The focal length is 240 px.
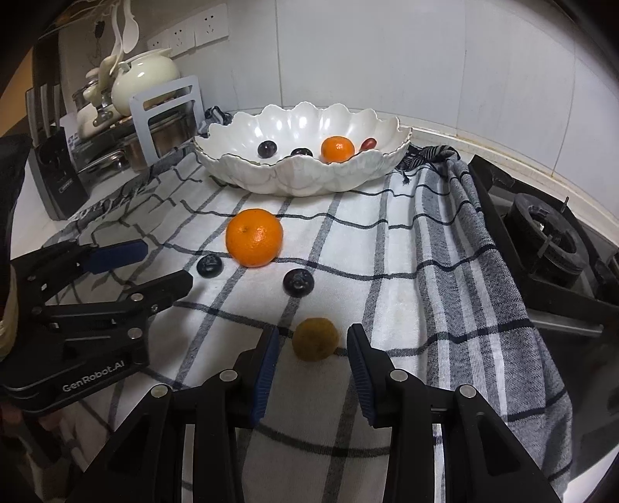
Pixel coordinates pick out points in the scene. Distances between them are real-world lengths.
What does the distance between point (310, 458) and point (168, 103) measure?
52.9 centimetres

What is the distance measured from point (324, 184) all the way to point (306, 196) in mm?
27

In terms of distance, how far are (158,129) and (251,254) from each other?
38.2 centimetres

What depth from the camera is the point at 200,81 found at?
0.37 m

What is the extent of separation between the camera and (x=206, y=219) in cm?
23.9

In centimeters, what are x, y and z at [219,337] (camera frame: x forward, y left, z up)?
(14.9, 6.3, -4.8)

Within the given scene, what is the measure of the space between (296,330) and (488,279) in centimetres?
13.7

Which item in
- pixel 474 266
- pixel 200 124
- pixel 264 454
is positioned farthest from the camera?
pixel 200 124

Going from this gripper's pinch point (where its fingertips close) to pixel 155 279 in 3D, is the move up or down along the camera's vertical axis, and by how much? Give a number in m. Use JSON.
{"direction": "up", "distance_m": 0.028}

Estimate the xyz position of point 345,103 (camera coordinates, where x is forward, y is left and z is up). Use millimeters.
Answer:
(360, -60, 297)

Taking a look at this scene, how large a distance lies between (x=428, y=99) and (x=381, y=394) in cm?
44.3

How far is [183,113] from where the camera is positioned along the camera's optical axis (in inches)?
14.71

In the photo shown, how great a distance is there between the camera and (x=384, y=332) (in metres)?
0.15

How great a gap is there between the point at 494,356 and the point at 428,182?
0.22m

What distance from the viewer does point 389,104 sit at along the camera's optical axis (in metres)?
0.34

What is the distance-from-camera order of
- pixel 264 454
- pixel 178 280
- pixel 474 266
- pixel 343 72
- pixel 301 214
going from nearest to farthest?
pixel 264 454 → pixel 178 280 → pixel 474 266 → pixel 301 214 → pixel 343 72

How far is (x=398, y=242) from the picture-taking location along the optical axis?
203 mm

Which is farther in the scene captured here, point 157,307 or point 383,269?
point 383,269

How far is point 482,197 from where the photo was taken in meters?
0.18

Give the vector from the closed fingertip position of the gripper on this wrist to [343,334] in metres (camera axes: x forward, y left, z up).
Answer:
(0.020, -0.019, -0.008)

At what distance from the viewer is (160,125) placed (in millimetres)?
324

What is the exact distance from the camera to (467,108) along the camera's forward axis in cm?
28.4

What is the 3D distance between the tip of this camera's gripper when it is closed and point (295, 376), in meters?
0.03

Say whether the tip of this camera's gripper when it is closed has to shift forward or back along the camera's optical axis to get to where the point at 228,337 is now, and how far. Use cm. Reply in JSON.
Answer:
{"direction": "forward", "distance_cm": 2.0}

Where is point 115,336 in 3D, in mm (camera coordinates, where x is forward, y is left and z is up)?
(70, 82, -29)

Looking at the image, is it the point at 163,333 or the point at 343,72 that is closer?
the point at 163,333

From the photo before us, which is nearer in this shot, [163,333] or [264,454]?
[264,454]
